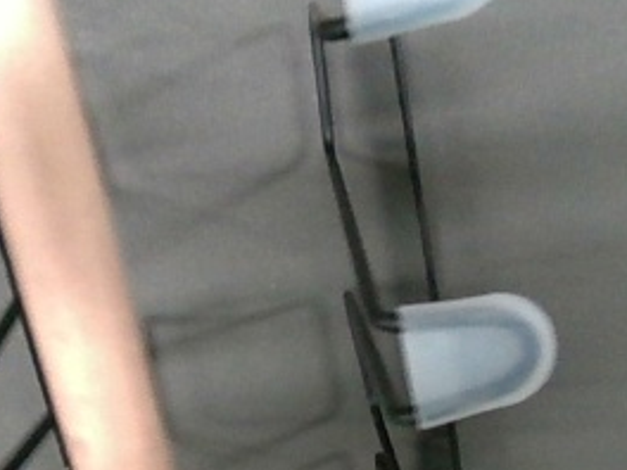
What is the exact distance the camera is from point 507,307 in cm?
14.7

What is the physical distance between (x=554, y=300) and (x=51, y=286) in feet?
0.727

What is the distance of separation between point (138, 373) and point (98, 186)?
0.025 m

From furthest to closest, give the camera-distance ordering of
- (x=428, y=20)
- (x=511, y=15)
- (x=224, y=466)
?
(x=224, y=466), (x=511, y=15), (x=428, y=20)

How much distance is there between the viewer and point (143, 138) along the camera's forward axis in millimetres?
291

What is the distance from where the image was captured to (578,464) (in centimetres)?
31.8

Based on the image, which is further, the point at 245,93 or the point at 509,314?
the point at 245,93

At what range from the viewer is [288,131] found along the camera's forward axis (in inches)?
11.48

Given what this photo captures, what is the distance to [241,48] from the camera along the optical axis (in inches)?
11.27

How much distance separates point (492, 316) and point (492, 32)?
161mm

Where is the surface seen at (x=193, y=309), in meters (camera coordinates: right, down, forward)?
(-0.039, 0.025, 0.302)

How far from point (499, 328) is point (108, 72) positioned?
0.586ft

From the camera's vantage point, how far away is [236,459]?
314 mm

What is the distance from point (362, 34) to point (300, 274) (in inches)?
6.54

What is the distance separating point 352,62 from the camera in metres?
0.288

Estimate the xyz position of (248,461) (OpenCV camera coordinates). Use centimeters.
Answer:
(-2.3, 7.9, 31.4)

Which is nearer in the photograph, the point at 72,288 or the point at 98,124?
the point at 72,288

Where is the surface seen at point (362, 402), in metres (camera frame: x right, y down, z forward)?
(0.017, 0.057, 0.310)

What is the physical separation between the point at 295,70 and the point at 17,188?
18.3 cm

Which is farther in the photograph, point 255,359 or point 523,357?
point 255,359

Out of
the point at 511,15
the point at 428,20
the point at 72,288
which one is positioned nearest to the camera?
the point at 72,288

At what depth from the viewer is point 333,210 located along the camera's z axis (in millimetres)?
297

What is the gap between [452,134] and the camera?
0.293m
